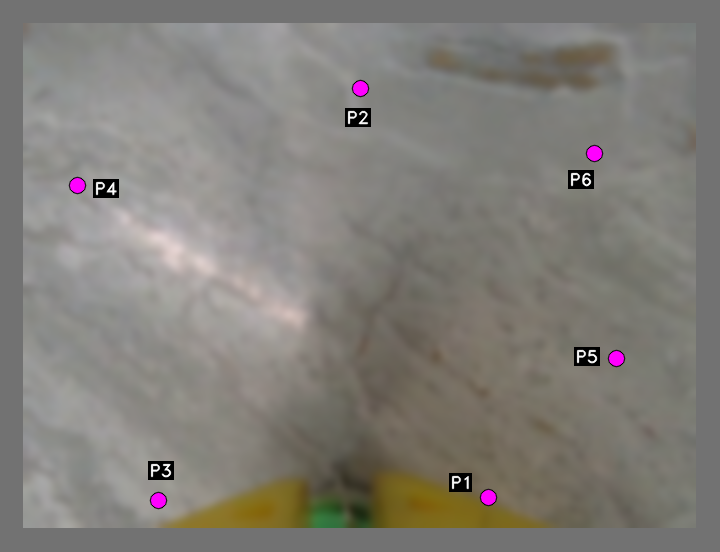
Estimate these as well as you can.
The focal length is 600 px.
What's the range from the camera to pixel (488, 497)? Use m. 0.095 metres
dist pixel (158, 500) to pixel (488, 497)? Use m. 0.061 metres
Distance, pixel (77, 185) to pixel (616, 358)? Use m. 0.088 metres
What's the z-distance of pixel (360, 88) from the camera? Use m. 0.084 metres
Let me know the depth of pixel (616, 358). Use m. 0.085 metres
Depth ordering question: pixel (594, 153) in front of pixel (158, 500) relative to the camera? yes
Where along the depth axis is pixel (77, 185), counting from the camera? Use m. 0.099 metres
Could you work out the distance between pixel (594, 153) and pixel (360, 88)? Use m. 0.032 metres
